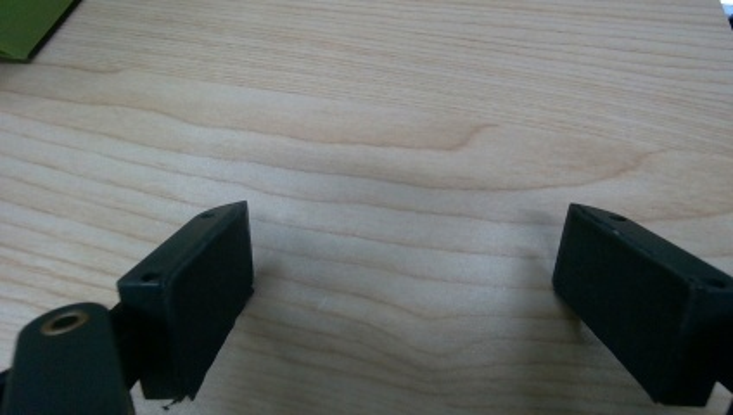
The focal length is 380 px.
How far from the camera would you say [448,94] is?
0.13 m

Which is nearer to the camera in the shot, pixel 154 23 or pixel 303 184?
pixel 303 184

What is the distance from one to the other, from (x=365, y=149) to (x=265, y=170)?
0.106 feet

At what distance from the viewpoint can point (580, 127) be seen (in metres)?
0.12

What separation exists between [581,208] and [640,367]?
33 mm

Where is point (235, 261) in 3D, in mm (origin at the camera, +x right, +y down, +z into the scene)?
(-28, 12, 82)

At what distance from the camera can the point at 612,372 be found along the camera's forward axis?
8.9 cm

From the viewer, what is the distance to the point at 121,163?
0.12 m

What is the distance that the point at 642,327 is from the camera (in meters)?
0.07

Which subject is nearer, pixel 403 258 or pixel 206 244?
pixel 206 244

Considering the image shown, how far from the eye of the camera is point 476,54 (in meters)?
0.14

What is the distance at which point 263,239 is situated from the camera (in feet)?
0.35

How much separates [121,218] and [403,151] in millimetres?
88

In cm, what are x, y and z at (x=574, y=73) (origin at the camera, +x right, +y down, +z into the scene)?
(7.7, -4.9, 13.6)

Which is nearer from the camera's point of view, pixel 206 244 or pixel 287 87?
pixel 206 244

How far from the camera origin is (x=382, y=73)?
0.449 ft

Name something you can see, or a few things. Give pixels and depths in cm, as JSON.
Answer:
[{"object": "green lid", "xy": [26, 21], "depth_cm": 13.6}]

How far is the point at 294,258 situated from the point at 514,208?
6.5cm
